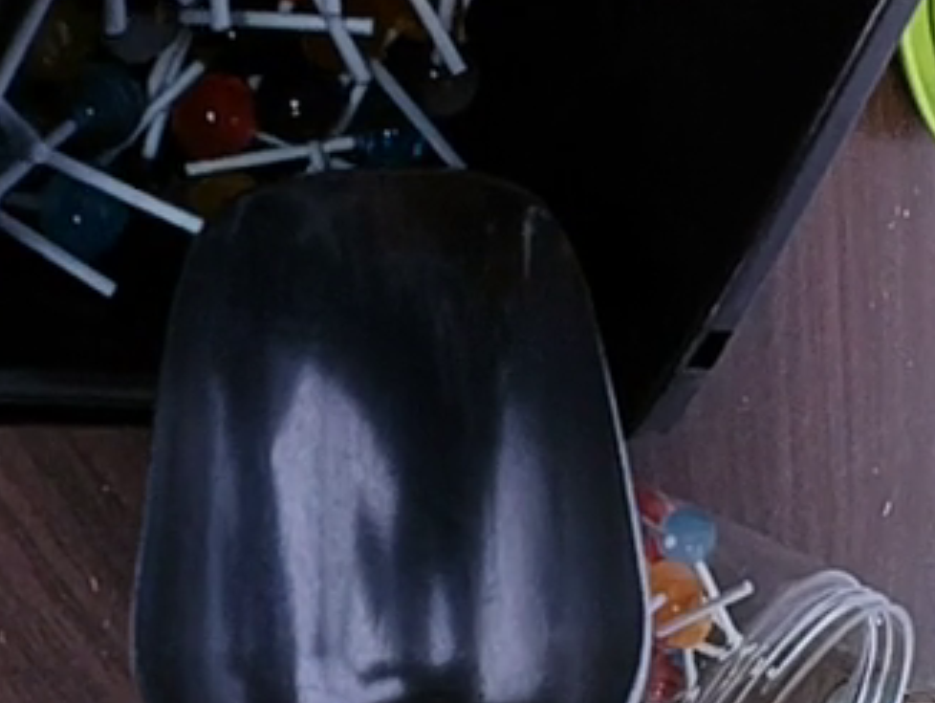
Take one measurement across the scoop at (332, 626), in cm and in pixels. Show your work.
Real size: about 5.5 cm
Edges: (136, 626), (641, 626)
Size in pixels = 641 - 136 = 505 px
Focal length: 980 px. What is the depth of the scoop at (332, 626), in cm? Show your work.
Depth = focal length * real size / size in pixels = 980 * 5.5 / 505 = 10.7 cm
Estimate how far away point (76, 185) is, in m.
0.14
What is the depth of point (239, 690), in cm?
9.4
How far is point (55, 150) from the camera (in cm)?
13.1
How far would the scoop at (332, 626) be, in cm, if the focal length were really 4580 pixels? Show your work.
Depth = focal length * real size / size in pixels = 4580 * 5.5 / 505 = 49.9 cm
